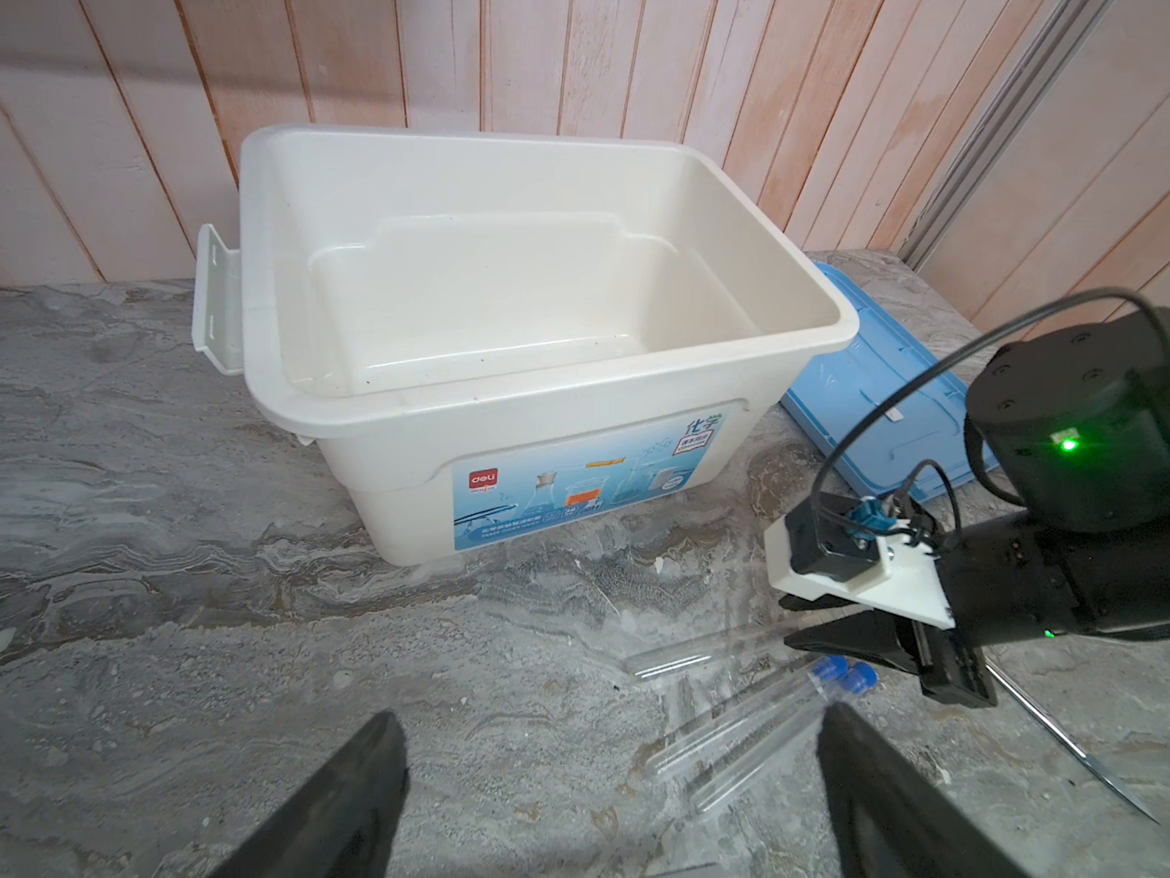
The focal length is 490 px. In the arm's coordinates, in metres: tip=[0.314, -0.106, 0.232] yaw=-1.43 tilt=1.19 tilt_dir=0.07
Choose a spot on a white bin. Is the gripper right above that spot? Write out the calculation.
White bin: pixel (545, 152)
Going straight down, the gripper lands at: (531, 849)
Offset right in the picture ≈ -0.038 m (as if seen from straight overhead; perspective puts the point's pixel right of the landing spot)
Offset up in the picture ≈ 0.374 m
Picture right, in the arm's axes = (cos(yaw), sin(yaw)) = (cos(-1.43), sin(-1.43)) = (0.140, -0.990)
Picture up, in the arm's axes = (-sin(yaw), cos(yaw)) = (0.990, 0.140)
Move = offset right * picture right + offset up * picture up = -0.038 * (0.140, -0.990) + 0.374 * (0.990, 0.140) = (0.365, 0.090) m
Goal = tip + move = (0.314, -0.106) + (0.365, 0.090) = (0.679, -0.016) m
Distance to move = sqrt(0.365^2 + 0.090^2) = 0.376 m
Lined up (within 0.02 m)? 0.376 >= 0.02, so no
